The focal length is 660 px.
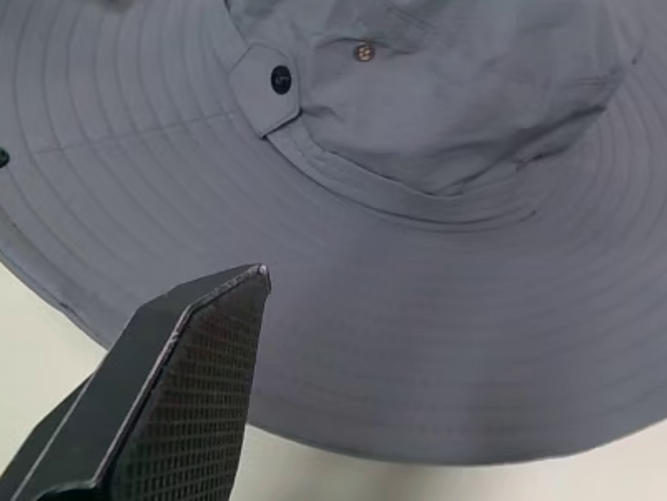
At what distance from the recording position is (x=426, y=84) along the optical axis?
188 mm

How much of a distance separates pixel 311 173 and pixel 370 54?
0.132ft

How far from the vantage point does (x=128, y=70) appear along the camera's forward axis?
21.2 cm

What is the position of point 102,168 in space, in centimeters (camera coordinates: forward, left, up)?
(18.6, 6.3, 2.2)

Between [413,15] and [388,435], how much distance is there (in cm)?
11.2

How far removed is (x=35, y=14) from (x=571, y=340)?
197mm

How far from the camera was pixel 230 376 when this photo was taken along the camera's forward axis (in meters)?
0.09

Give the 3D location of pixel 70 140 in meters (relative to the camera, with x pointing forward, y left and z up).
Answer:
(0.190, 0.073, 0.031)

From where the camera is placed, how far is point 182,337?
0.07 m

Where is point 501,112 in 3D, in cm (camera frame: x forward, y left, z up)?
(18.6, -4.9, 4.0)

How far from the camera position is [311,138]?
0.676 feet

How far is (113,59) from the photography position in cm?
21.4

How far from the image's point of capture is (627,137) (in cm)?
24.2

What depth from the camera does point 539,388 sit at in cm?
17.2

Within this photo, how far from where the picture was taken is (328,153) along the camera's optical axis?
20.5 cm

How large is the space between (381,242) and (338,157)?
0.100 ft

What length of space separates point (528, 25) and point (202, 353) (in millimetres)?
138

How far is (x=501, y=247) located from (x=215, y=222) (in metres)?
0.09
